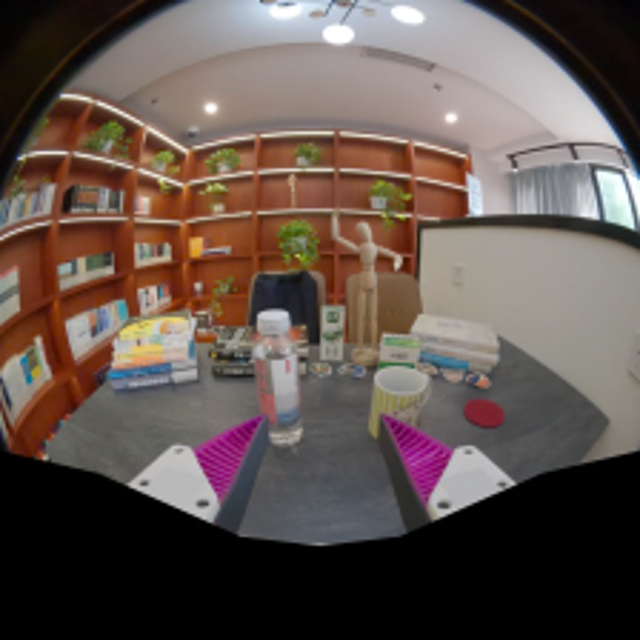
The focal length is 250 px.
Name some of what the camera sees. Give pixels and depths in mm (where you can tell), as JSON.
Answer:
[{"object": "small red disc", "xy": [484, 412], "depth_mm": 362}, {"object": "grey table", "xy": [330, 487], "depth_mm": 259}, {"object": "dark chair", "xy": [287, 295], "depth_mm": 1206}, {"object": "clear plastic water bottle", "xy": [281, 395]}, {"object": "tall light-coloured carton", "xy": [332, 335], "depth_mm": 580}]

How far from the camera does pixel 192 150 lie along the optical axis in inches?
84.20

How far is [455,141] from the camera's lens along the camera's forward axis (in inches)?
79.91

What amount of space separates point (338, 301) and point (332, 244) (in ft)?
2.02

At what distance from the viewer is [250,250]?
2.67 meters

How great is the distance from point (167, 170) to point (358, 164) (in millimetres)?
2091

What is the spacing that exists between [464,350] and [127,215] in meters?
2.31

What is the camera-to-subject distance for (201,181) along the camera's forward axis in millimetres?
2258

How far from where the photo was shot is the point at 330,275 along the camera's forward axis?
2677mm

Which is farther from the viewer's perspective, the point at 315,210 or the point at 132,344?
the point at 315,210

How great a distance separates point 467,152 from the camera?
212.4 centimetres

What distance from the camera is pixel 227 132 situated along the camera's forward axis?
2108 millimetres

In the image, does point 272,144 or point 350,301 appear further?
point 272,144

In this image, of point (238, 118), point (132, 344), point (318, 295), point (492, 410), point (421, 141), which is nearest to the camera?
point (492, 410)

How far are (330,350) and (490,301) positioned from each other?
66.1 centimetres

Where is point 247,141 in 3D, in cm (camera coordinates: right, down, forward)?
(-83.0, -197.6, 216.4)

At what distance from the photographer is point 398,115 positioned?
1.78 m

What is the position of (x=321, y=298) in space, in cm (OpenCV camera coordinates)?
(-0.1, -10.1, 126.0)
